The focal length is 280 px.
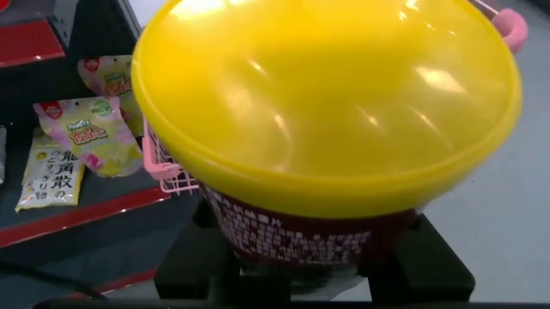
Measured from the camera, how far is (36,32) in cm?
33.4

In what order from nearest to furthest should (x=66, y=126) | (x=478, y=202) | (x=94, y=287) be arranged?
(x=66, y=126) → (x=94, y=287) → (x=478, y=202)

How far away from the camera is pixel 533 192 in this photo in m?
1.24

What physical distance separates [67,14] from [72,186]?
1.411ft

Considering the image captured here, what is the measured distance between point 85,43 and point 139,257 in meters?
0.69

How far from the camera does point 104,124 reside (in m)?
0.58

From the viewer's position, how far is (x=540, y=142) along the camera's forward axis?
1.37 m

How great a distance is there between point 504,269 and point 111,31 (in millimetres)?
1504

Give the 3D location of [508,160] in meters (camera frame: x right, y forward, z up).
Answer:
(1.117, 1.327, -0.012)

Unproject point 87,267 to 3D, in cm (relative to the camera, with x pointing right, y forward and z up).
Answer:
(-62.7, 95.4, -37.3)

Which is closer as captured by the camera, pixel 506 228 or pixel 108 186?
pixel 108 186

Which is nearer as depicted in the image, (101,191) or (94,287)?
(101,191)

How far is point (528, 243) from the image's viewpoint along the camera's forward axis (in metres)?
1.12

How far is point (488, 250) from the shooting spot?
3.641 feet

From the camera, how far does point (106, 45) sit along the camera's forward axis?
0.66 m

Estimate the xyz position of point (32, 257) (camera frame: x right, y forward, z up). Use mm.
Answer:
(-824, 970, -342)

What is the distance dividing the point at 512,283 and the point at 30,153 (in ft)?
5.26

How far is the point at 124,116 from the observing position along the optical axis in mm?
694

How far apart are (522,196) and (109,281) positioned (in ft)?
5.51

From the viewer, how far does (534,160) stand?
4.331ft

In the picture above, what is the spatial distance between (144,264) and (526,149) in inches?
68.99

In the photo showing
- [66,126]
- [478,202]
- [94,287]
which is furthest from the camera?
[478,202]
